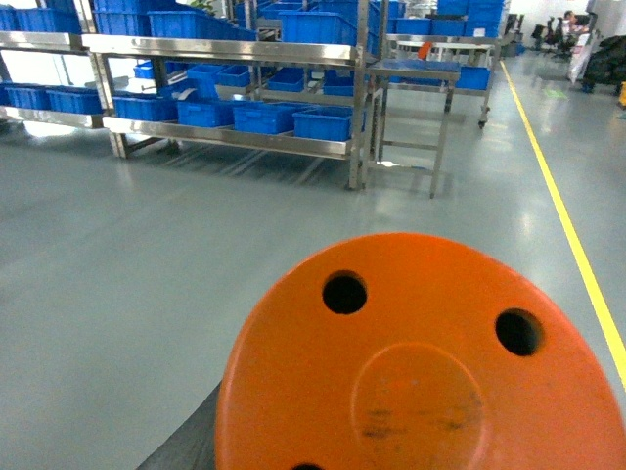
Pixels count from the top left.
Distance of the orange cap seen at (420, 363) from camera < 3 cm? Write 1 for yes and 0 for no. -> 0
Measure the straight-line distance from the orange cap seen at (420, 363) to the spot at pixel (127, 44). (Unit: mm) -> about 3008 mm
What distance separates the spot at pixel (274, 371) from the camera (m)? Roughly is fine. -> about 0.07 m
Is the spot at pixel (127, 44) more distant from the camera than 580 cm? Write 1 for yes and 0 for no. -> 0
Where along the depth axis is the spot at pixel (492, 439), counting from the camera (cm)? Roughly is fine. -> about 7 cm
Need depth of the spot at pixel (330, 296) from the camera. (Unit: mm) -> about 86 mm
